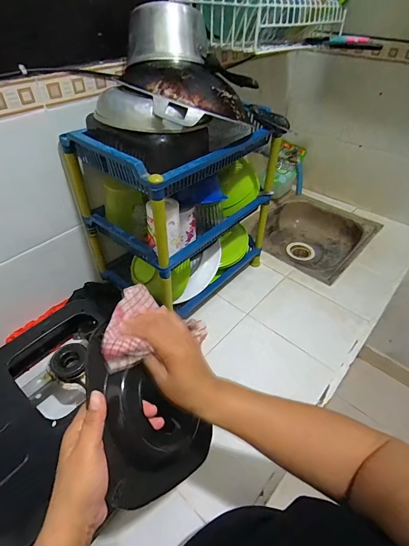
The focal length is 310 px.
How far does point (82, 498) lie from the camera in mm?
282

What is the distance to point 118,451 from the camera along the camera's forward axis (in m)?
0.342

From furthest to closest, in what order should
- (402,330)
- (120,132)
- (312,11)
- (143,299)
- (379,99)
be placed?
(402,330) → (379,99) → (312,11) → (120,132) → (143,299)

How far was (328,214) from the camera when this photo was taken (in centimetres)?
124.6

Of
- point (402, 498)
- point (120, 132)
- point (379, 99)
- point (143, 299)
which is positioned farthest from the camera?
point (379, 99)

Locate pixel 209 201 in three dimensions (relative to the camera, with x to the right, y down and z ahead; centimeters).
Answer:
(1.0, -15.4, 65.7)

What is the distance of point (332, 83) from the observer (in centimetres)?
104.6

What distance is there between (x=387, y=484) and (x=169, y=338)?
252mm

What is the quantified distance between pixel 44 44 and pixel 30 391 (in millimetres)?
600

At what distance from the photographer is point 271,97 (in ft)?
3.411

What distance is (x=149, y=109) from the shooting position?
464 millimetres

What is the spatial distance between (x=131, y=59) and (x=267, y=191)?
405mm

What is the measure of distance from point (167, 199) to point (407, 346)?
1.614 metres

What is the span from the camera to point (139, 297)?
0.409m

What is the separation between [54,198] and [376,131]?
1.103 meters

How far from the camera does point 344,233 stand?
3.946 ft

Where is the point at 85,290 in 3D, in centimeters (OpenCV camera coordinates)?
(-30.9, 4.7, 79.5)

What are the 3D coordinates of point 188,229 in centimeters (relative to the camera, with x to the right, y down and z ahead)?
(-3.4, -9.4, 66.9)

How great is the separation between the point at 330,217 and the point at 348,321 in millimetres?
558

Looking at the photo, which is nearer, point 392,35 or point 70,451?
point 70,451

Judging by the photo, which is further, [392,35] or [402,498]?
[392,35]

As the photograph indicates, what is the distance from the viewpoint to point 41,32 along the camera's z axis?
1.638 feet

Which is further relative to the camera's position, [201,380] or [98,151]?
[98,151]
